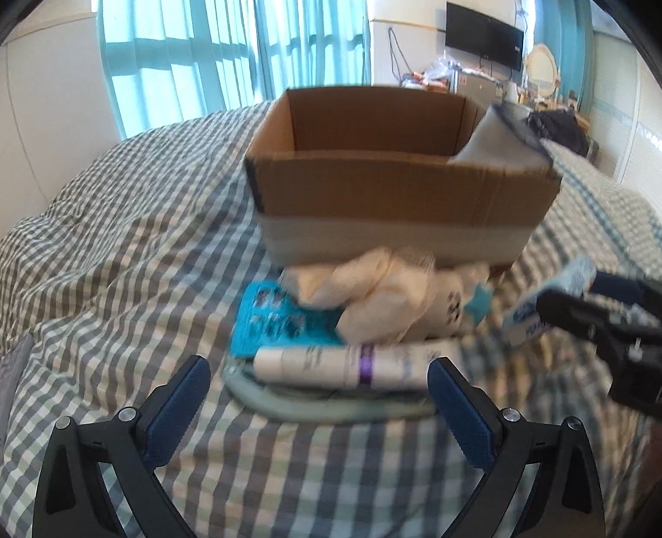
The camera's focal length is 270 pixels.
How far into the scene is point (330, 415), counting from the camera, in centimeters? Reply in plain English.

The z-distance from the camera to point (330, 415) is 12.5 cm.

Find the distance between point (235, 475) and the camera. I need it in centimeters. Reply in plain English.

Seen from the camera, point (235, 475) lies at a depth of 10.0 cm.

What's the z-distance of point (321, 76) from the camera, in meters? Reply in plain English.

The camera sees point (321, 76) at a depth of 1.785 m.

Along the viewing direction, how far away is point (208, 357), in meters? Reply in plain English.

The distance from the camera to point (208, 357) is 0.154 m.

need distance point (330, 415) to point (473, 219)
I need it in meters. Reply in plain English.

The estimated distance from point (473, 219) to point (330, 415) is 0.146 m.

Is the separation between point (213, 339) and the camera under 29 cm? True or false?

True

